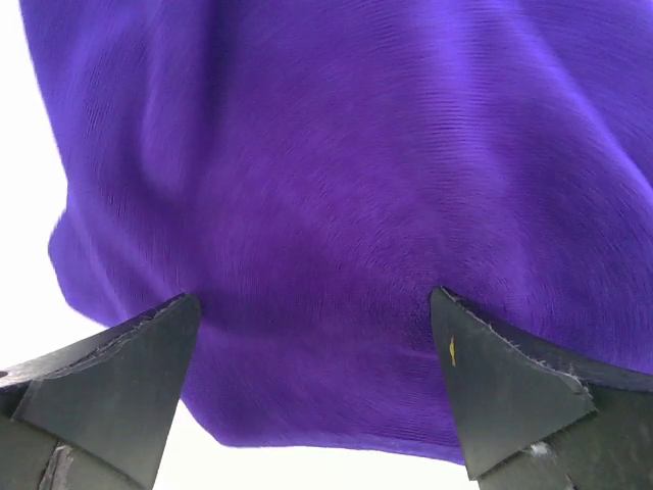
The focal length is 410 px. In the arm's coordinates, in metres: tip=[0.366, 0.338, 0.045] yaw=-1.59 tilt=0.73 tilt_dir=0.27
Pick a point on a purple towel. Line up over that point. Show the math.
Purple towel: at (304, 163)
Going straight down, the gripper lands at: (314, 300)
Error right in the picture ~ -0.002 m
Error up in the picture ~ 0.049 m
Picture right, in the arm's axes = (cos(yaw), sin(yaw)) = (cos(-1.59), sin(-1.59)) = (-0.019, -1.000)
Picture up, in the arm's axes = (-sin(yaw), cos(yaw)) = (1.000, -0.019)
Move = error right * picture right + error up * picture up = -0.002 * (-0.019, -1.000) + 0.049 * (1.000, -0.019) = (0.049, 0.001) m
Target = tip + move = (0.366, 0.338) + (0.049, 0.001) = (0.415, 0.339) m
Distance to move = sqrt(0.049**2 + 0.001**2) = 0.049 m
Lined up before moving (within 0.02 m)? 0.049 >= 0.02, so no
